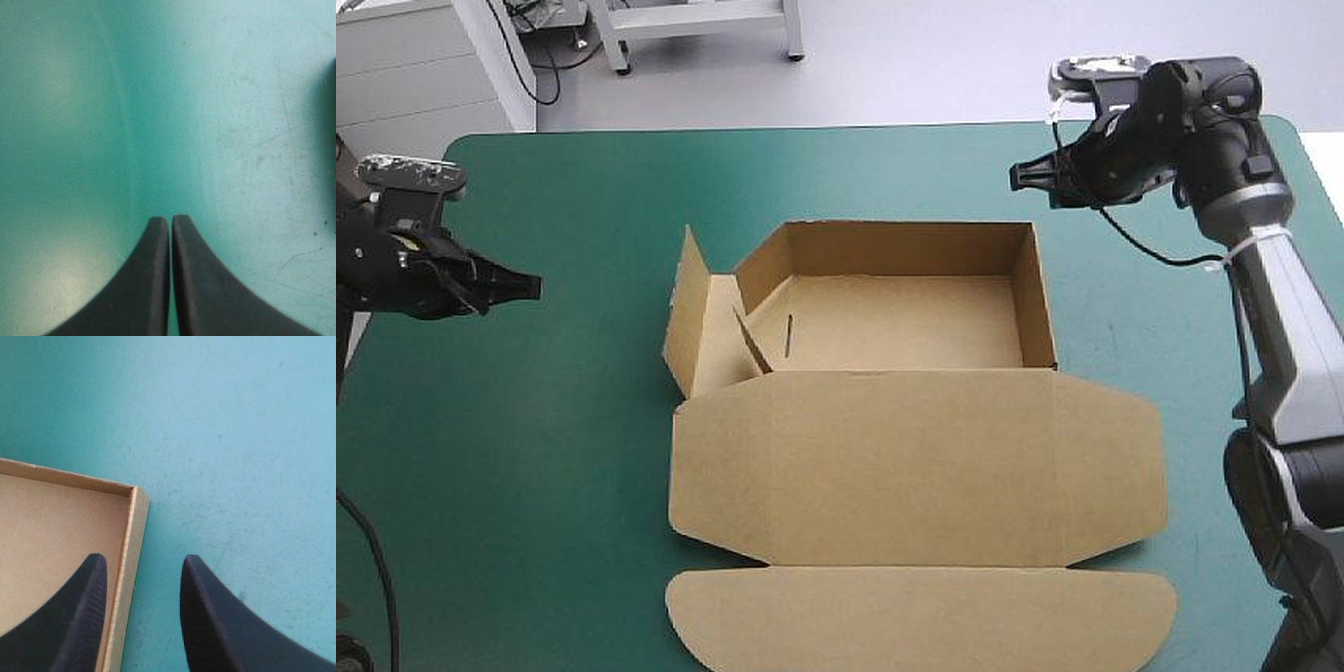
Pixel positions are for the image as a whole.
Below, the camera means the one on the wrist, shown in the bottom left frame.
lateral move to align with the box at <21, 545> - Left 11.3 cm.
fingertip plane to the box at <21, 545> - 18.6 cm.
